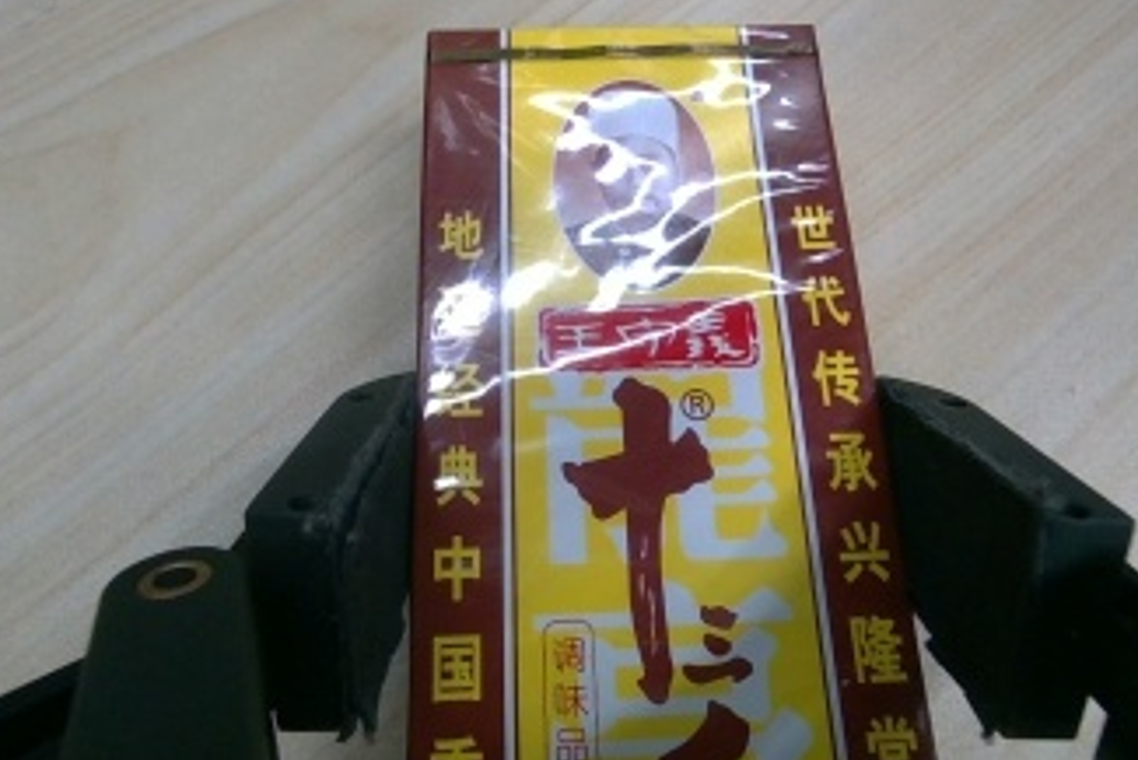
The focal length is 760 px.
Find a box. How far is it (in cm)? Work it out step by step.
Position in the image: (667, 635)
Edge pixels: (426, 414), (874, 411)
Apparent span = √((874 − 426)² + (414 − 411)²) = 448 px
Physical span ≈ 4.9 cm
Distance from the camera = focal length × physical span / apparent span = 760 × 4.9 / 448 = 8.3 cm
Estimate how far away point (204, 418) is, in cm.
11.9
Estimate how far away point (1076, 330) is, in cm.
12.6
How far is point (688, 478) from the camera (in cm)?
8.1
